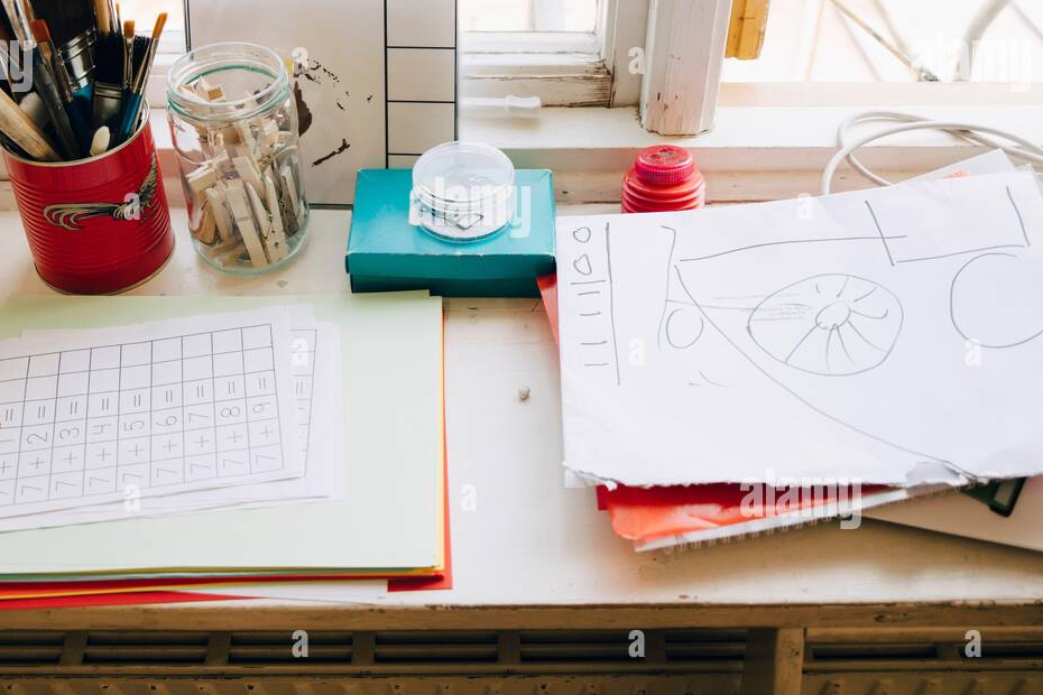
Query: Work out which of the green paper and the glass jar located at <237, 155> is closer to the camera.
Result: The green paper.
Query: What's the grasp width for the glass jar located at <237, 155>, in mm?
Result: Approx. 98 mm.
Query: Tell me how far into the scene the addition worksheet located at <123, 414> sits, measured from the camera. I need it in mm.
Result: Approx. 992 mm.
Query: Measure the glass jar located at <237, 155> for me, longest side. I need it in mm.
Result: Approx. 194 mm.
